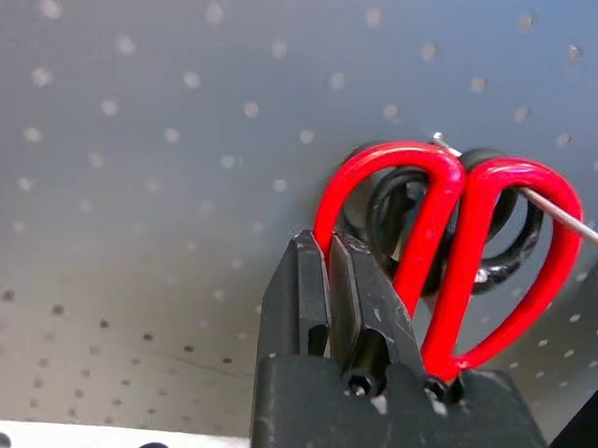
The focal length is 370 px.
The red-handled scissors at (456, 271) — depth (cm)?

11.5 centimetres

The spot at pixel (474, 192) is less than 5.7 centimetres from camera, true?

no

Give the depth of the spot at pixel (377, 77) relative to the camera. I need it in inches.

5.6 inches

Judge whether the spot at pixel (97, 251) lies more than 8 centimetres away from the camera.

yes

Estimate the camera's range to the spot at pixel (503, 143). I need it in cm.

15.9 centimetres

